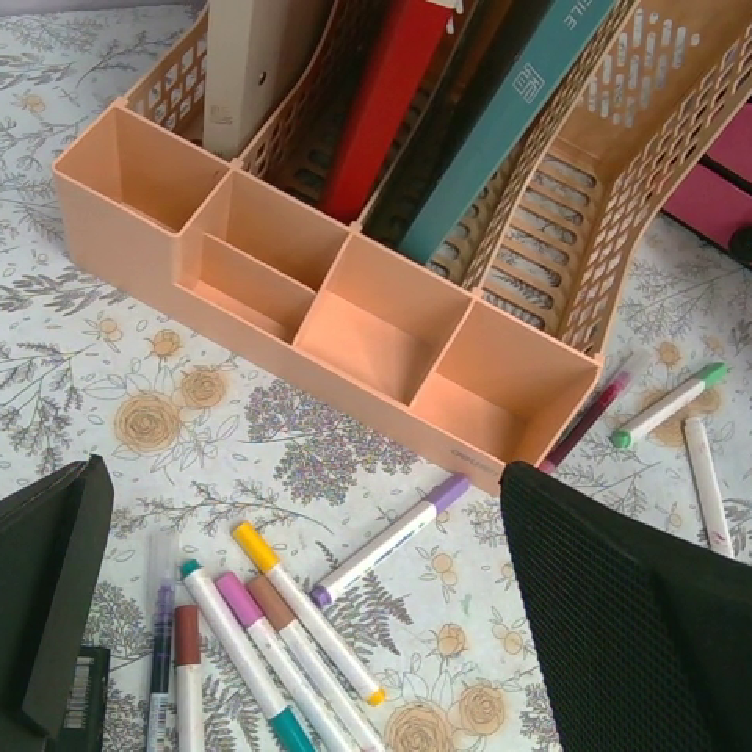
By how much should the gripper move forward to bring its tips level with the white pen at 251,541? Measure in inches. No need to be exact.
4in
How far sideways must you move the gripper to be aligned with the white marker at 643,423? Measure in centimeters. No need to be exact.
right: 23cm
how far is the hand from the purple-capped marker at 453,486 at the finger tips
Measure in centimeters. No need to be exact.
29cm
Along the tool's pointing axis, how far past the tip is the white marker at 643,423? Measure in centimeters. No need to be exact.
20cm
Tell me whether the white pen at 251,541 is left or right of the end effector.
left
